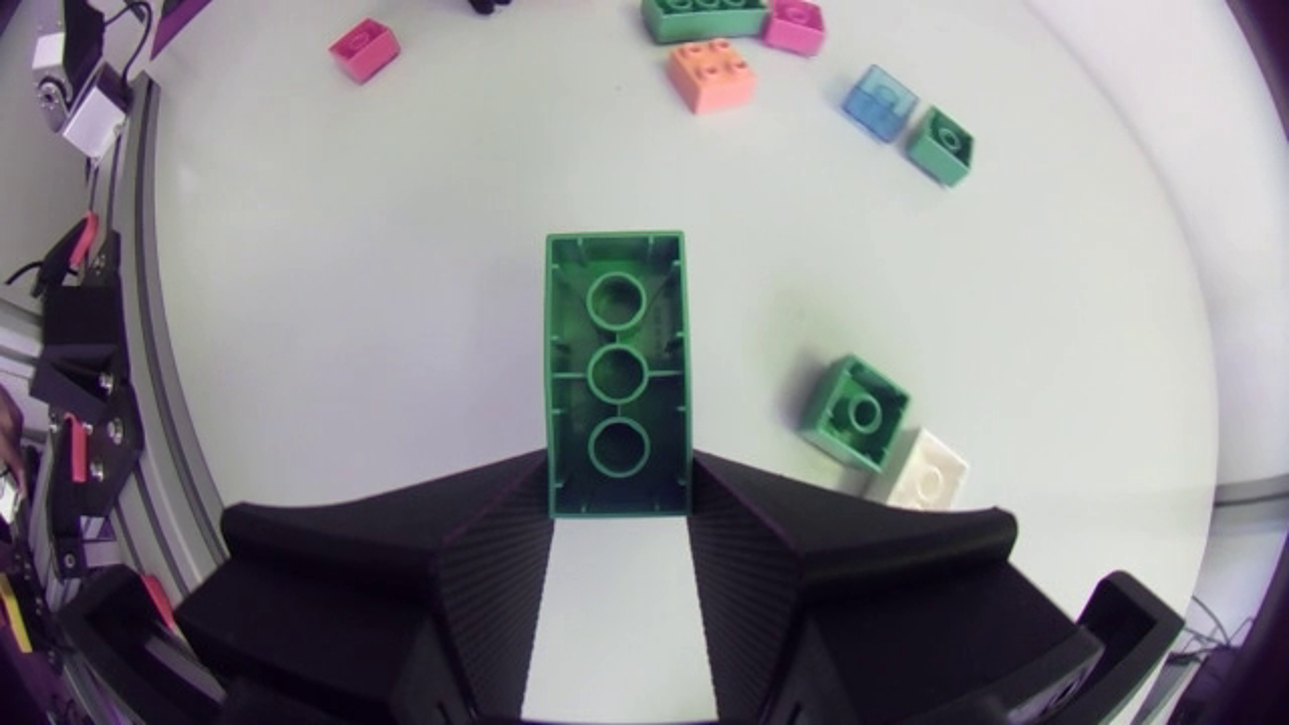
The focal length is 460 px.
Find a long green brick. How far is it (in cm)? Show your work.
Position in the image: (619, 450)
Edge pixels: (613, 234), (621, 514)
Apparent size = sqrt((621 - 613)**2 + (514 - 234)**2) = 280 px
True size ~ 7.1 cm
Distance = focal length * true size / apparent size = 460 * 7.1 / 280 = 11.7 cm
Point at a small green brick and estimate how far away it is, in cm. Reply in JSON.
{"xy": [941, 143], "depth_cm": 18.0}
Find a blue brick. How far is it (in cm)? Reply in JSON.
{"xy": [879, 103], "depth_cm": 18.0}
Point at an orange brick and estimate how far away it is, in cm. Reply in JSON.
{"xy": [709, 71], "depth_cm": 18.1}
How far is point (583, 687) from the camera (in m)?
0.140
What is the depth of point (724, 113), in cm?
19.8
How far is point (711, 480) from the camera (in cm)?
8.6
